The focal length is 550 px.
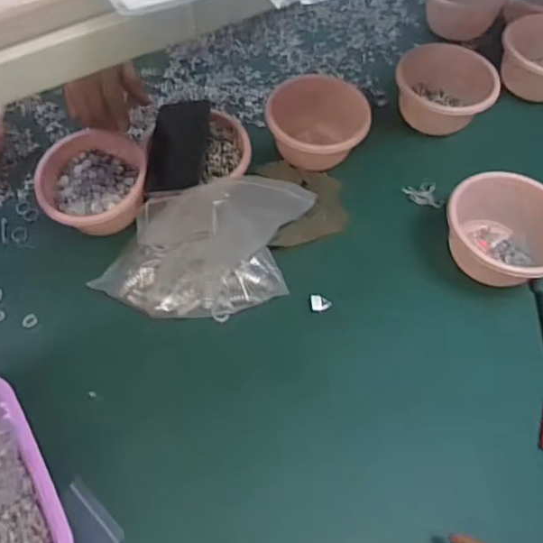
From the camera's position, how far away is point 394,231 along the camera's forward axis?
2.750 feet

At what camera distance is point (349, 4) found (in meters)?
1.010

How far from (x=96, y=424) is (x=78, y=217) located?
255 millimetres

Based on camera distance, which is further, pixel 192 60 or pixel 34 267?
pixel 192 60

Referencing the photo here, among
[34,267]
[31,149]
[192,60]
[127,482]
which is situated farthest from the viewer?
[192,60]

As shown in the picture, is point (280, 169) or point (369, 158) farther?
point (369, 158)

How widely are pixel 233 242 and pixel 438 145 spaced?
37.1 cm

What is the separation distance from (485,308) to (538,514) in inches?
9.41

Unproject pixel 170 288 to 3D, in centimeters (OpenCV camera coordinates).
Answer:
(-12.7, 1.8, 67.8)

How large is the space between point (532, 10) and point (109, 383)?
0.910 m

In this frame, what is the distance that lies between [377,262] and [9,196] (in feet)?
1.814

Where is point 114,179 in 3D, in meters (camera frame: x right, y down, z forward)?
(-0.216, -0.126, 0.722)

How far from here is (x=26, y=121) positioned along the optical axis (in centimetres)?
82.6

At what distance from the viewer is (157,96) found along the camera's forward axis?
86.6 centimetres

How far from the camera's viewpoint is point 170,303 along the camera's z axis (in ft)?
2.224

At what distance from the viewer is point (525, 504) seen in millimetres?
656

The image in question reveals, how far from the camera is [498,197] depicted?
0.754 meters

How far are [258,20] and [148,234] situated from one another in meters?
0.547

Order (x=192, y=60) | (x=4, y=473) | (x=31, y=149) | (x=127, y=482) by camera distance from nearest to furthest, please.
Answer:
(x=4, y=473)
(x=127, y=482)
(x=31, y=149)
(x=192, y=60)

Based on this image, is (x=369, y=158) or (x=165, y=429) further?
(x=369, y=158)

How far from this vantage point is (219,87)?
2.916 ft

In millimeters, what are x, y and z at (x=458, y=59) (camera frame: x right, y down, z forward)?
(292, -334, 847)

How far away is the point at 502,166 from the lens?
850 millimetres
